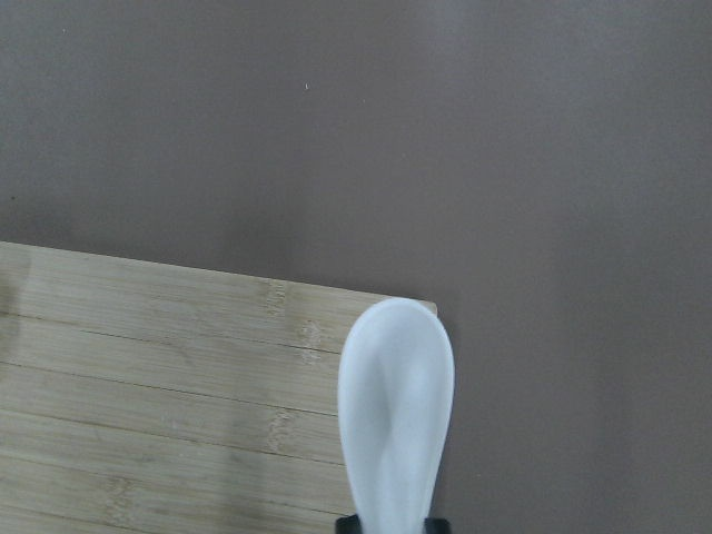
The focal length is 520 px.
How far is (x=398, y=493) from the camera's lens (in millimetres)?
160

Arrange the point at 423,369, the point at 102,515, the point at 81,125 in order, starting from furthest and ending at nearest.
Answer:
the point at 81,125 > the point at 102,515 > the point at 423,369

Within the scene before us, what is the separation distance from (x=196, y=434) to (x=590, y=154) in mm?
264

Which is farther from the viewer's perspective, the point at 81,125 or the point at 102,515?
the point at 81,125

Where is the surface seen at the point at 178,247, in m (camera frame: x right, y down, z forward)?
(-0.100, -0.013, 0.292)

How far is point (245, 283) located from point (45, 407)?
118mm

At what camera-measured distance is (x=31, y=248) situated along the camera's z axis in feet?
0.915

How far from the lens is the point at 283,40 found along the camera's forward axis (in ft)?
1.041

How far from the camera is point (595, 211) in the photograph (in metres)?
0.291

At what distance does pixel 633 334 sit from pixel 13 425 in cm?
32.5

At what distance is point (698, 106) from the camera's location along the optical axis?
30.3 centimetres

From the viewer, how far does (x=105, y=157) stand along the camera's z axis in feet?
0.998

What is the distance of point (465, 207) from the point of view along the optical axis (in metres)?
0.293

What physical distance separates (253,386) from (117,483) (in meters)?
0.080

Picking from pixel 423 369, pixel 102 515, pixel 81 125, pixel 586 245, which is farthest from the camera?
pixel 81 125

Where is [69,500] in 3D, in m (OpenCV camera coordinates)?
(-0.141, 0.113, 0.253)

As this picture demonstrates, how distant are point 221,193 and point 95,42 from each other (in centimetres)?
13.0

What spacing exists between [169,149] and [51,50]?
104 mm

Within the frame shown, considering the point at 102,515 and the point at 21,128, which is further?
the point at 21,128

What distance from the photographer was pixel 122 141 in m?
0.306

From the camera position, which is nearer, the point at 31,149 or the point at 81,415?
the point at 81,415

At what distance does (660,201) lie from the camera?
0.292 metres

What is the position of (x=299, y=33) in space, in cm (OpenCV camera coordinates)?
(-3.5, -14.5, 31.8)
